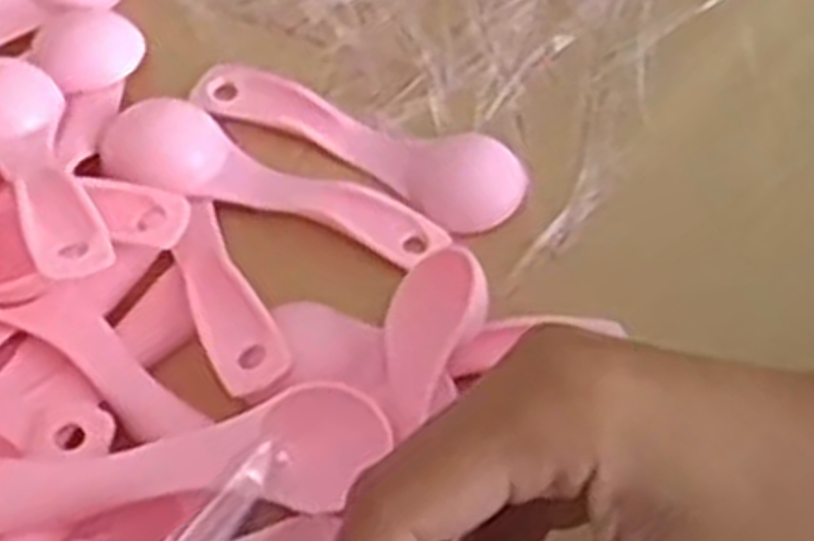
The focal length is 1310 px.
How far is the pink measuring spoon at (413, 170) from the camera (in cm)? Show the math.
Edge pixels: (221, 65), (516, 211)
Real size across the line of sight ≈ 10.5 cm
Size in the image = √((516 - 221)² + (211 - 65)²) = 329 px
Distance from the camera = focal length · real size / size in the image = 1310 · 10.5 / 329 = 41.8 cm
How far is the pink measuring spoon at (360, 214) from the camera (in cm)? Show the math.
Edge pixels: (103, 133), (451, 240)
Real size across the line of sight ≈ 11.2 cm
Size in the image = √((451 - 103)² + (240 - 133)²) = 364 px
Distance from the camera = focal length · real size / size in the image = 1310 · 11.2 / 364 = 40.3 cm
